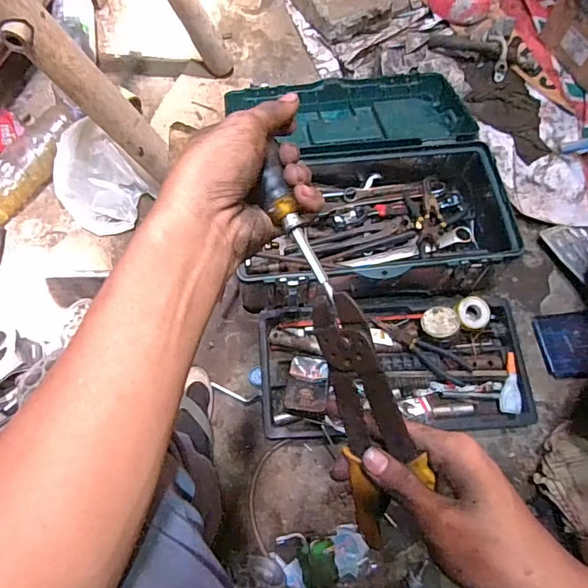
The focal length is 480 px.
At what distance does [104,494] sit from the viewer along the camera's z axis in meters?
0.223

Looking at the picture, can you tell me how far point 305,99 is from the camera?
3.156 feet

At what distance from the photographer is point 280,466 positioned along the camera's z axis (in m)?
0.760

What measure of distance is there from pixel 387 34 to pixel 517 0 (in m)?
0.326

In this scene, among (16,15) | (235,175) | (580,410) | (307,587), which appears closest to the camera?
(235,175)

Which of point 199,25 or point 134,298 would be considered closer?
point 134,298

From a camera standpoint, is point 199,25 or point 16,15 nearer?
point 16,15

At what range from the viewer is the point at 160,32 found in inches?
42.44

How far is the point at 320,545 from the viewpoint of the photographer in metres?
0.694

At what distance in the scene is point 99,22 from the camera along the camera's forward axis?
1086mm

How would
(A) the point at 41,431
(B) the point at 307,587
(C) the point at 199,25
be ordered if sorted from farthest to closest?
1. (C) the point at 199,25
2. (B) the point at 307,587
3. (A) the point at 41,431

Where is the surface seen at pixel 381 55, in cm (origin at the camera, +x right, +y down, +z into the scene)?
(19.0, -52.6, 105.1)

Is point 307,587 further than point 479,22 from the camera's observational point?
No

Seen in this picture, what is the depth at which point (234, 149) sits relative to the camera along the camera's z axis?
25.7cm

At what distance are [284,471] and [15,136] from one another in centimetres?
81.9

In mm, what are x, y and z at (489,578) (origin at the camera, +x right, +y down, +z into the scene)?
(107, 156, 272)

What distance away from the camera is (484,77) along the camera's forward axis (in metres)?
1.053

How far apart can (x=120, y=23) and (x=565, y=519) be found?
1311 millimetres

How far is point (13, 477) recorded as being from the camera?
0.211 meters

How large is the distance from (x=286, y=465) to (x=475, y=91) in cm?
87.8

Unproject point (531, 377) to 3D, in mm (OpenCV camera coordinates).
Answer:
(404, 142, 845)

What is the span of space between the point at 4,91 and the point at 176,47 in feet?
1.264

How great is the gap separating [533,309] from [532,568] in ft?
2.237
